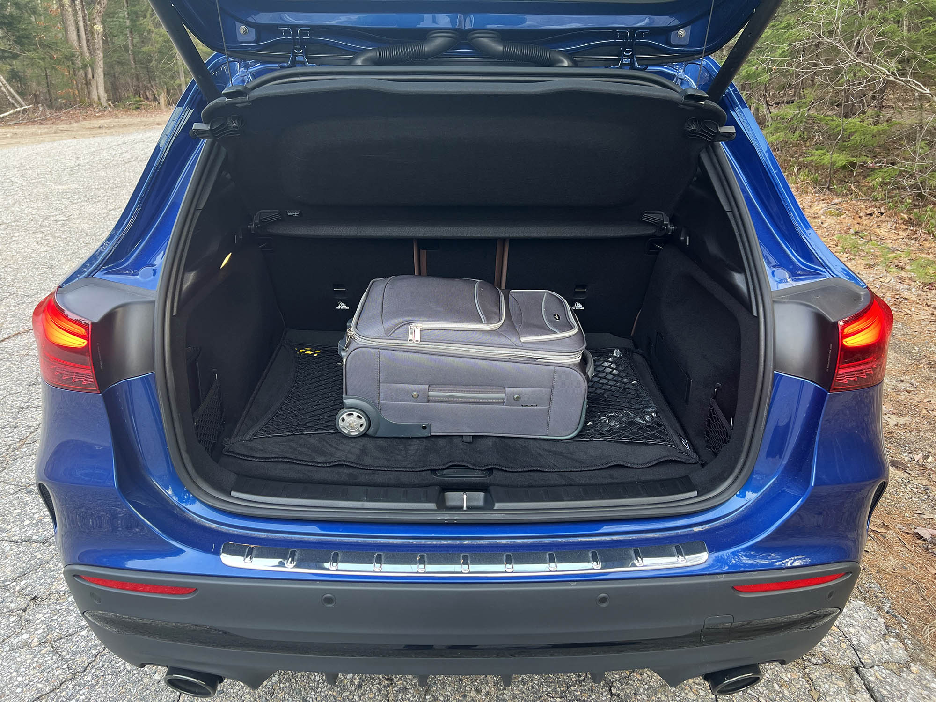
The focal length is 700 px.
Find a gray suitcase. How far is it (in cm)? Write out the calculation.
Position in the image: (461, 361)
Edges: (341, 354), (588, 365)
Apparent size = √((588 − 341)² + (365 − 354)²) = 247 px
True size ≈ 57.9 cm
Depth = focal length × true size / apparent size = 700 × 57.9 / 247 = 164.1 cm
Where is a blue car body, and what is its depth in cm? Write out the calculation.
Position in the image: (187, 532)
Edges: (43, 395), (875, 388)
Apparent size = √((875 − 43)² + (395 − 388)²) = 832 px
True size ≈ 146.1 cm
Depth = focal length × true size / apparent size = 700 × 146.1 / 832 = 122.9 cm
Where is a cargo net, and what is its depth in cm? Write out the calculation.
Position in the image: (600, 417)
Edges: (289, 395), (656, 410)
Apparent size = √((656 − 289)² + (410 − 395)²) = 367 px
True size ≈ 97.7 cm
Depth = focal length × true size / apparent size = 700 × 97.7 / 367 = 186.3 cm
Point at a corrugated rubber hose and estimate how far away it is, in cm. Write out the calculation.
Position in the image: (408, 49)
Edges: (350, 62), (459, 37)
Apparent size = √((459 − 350)² + (62 − 37)²) = 112 px
True size ≈ 26.2 cm
Depth = focal length × true size / apparent size = 700 × 26.2 / 112 = 163.8 cm
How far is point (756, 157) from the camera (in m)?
1.53
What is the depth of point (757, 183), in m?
1.48
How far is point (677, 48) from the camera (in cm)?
171.6
